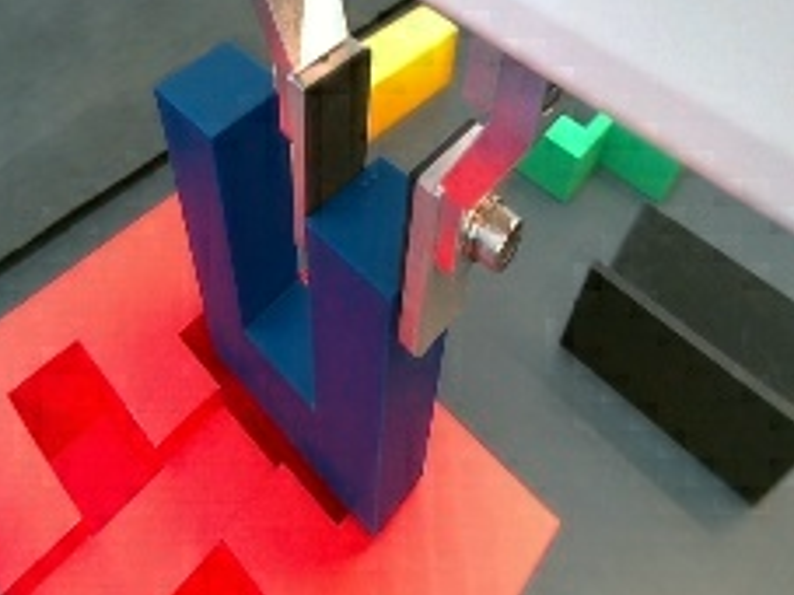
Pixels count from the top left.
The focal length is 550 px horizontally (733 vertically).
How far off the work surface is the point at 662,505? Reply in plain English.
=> Its height is 0.0 inches.
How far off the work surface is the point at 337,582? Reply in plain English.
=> Its height is 2.1 inches.
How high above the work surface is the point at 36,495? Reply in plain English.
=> Its height is 2.1 inches.
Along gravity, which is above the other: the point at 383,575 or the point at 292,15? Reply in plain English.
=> It's the point at 292,15.
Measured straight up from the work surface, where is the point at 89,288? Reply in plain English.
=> It's 2.1 inches up.
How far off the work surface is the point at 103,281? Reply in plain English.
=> Its height is 2.1 inches.
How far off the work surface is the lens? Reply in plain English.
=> It's 9.8 inches up.
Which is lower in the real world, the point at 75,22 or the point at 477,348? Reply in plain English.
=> The point at 477,348 is lower.
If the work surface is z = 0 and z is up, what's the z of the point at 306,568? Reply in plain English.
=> Its height is 2.1 inches.
